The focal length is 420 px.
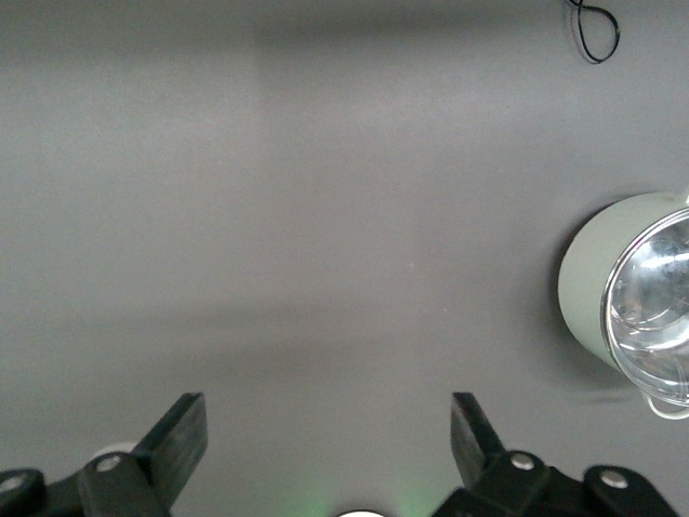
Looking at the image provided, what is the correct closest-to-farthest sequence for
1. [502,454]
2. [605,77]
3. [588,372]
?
[502,454]
[605,77]
[588,372]

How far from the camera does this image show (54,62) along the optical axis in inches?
22.45

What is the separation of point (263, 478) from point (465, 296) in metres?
0.449

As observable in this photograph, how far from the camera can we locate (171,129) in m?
0.584

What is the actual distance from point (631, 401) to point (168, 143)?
797mm

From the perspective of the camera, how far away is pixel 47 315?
2.124 feet

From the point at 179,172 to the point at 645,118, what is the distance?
647 millimetres

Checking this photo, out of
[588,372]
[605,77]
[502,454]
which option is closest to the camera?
[502,454]

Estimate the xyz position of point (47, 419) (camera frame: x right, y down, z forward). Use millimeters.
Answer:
(-490, 264, 685)

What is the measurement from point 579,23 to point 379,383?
57.2 centimetres

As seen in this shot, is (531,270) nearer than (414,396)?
Yes

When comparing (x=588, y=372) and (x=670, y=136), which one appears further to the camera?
(x=588, y=372)

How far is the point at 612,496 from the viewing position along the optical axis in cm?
8.9

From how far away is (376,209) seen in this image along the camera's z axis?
59.7cm

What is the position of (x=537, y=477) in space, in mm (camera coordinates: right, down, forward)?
(46, 52, 98)

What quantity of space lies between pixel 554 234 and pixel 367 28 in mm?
384

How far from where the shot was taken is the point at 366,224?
1.974ft

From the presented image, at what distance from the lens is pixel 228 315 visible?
637mm

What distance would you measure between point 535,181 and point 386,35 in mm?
284

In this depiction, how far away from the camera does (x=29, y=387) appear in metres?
0.674

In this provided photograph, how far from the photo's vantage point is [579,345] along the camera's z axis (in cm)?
62.7

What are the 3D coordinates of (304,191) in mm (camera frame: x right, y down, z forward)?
(-57, -94, 595)

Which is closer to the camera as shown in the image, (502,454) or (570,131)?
(502,454)
